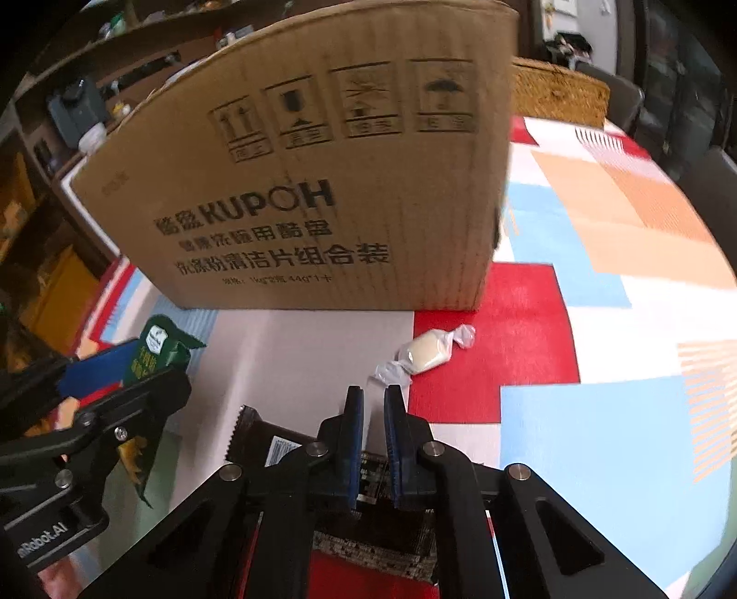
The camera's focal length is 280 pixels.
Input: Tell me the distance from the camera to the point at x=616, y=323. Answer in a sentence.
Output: Along the camera's viewing axis, the point at x=616, y=323 is 5.3 inches out.
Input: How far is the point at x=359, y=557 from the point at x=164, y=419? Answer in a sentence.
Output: The estimated distance from the point at x=164, y=419 to the point at x=359, y=557 is 3.9 inches.
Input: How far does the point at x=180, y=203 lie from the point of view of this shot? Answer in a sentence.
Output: Seen from the camera, the point at x=180, y=203 lies at a depth of 4.0 inches.
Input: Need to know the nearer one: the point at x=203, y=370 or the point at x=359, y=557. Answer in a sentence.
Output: For the point at x=203, y=370 versus the point at x=359, y=557, closer to the camera is the point at x=359, y=557.
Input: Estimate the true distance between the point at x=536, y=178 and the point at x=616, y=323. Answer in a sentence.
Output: From the point at x=536, y=178 to the point at x=616, y=323 it is 6.5 inches.
